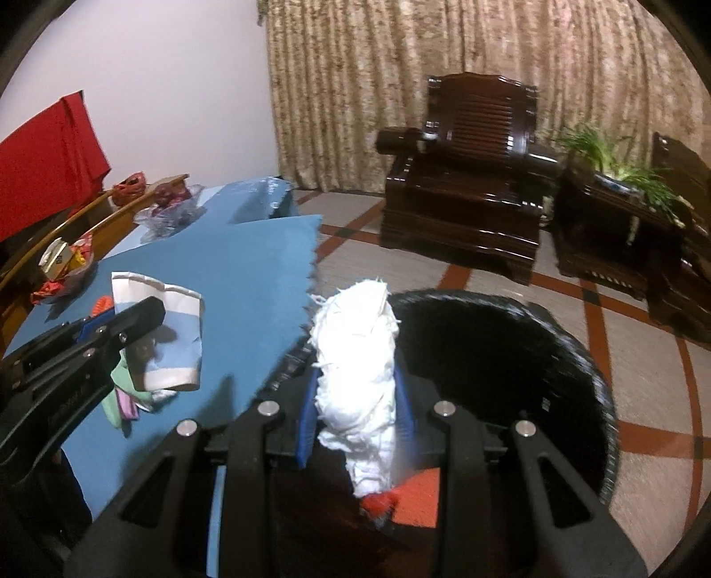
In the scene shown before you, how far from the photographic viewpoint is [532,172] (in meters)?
0.844

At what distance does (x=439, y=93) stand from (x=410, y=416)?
1.835m

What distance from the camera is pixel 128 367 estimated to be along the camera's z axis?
11.2 cm

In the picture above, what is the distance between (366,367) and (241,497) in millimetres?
63

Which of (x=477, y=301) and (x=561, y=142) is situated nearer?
(x=477, y=301)

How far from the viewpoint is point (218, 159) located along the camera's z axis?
5.996ft

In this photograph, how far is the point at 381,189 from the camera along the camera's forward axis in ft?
7.058

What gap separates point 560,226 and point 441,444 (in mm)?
1693

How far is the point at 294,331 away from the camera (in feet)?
1.096

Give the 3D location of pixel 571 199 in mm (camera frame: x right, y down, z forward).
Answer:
(1152, -500, 1070)

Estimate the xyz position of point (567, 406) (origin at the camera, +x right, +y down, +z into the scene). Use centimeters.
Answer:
(21.6, 11.7, 20.0)

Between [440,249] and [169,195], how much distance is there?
4.123ft

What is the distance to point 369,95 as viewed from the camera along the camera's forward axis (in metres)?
1.699

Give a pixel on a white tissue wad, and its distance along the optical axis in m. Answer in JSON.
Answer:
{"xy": [358, 378], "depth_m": 0.094}

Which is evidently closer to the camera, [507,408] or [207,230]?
[507,408]

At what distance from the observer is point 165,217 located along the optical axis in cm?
63.0

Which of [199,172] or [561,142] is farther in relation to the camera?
[199,172]

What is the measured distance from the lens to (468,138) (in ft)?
4.461
